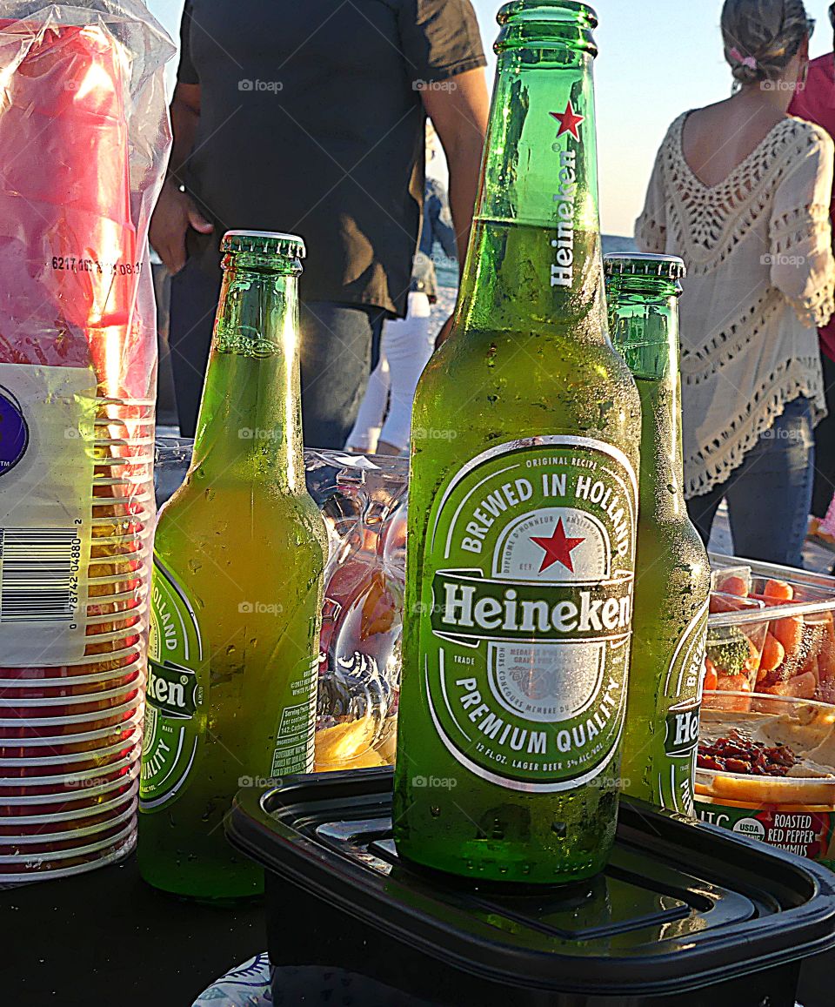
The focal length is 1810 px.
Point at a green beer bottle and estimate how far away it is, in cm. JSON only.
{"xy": [235, 589], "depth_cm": 59.5}
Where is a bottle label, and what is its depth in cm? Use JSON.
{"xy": [531, 611], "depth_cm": 49.8}
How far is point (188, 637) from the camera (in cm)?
59.0
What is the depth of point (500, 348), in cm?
51.8
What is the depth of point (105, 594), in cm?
61.1
